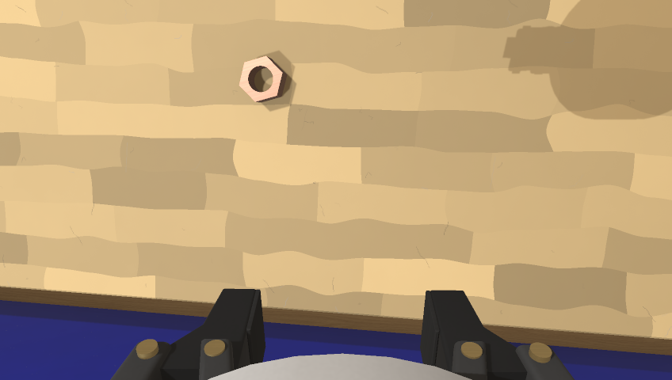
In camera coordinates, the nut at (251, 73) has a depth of 0.39 metres.
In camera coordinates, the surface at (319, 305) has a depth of 0.43 metres.
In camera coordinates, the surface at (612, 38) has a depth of 0.37 metres.
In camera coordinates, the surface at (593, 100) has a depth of 0.38 metres.
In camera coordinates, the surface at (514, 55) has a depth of 0.38 metres.
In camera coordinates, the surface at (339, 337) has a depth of 1.09 metres.
